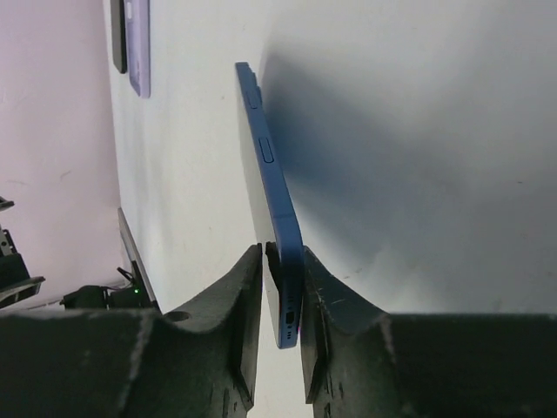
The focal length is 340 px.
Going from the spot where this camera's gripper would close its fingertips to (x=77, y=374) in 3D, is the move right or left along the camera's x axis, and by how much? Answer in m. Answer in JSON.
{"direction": "left", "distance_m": 0.018}

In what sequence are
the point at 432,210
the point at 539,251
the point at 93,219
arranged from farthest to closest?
1. the point at 93,219
2. the point at 432,210
3. the point at 539,251

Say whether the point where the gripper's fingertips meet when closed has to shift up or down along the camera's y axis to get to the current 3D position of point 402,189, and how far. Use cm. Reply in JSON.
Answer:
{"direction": "up", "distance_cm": 2.6}

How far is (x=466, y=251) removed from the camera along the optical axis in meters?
0.117

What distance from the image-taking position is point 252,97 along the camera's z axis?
6.20 inches

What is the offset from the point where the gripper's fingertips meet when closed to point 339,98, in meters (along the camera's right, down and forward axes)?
(0.028, -0.069, 0.007)

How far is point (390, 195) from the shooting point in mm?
141

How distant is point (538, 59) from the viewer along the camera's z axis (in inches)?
3.58

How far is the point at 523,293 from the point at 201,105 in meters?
0.277

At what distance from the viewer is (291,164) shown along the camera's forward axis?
0.199 m

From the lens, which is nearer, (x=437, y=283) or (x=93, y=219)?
(x=437, y=283)

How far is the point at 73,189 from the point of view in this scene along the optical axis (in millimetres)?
870

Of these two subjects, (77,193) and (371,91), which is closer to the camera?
(371,91)

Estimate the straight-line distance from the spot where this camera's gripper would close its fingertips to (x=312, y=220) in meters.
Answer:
0.046

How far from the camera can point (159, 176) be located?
48.2cm

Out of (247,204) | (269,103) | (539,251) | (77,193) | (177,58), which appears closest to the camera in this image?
(539,251)

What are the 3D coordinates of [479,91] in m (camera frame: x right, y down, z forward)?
(0.061, -0.037, 0.105)

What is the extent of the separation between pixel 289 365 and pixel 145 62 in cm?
40.1

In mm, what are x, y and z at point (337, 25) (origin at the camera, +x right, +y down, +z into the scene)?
(24, -82, 150)

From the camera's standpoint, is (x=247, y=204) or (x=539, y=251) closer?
(x=539, y=251)

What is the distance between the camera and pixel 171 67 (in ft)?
1.184

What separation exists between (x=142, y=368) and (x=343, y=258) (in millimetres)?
146

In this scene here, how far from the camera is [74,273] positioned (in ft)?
3.291

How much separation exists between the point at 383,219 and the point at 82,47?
0.820 meters

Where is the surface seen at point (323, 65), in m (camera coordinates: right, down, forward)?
(0.020, -0.070, 0.162)

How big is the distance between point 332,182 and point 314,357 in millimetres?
102

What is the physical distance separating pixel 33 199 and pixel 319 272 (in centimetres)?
96.1
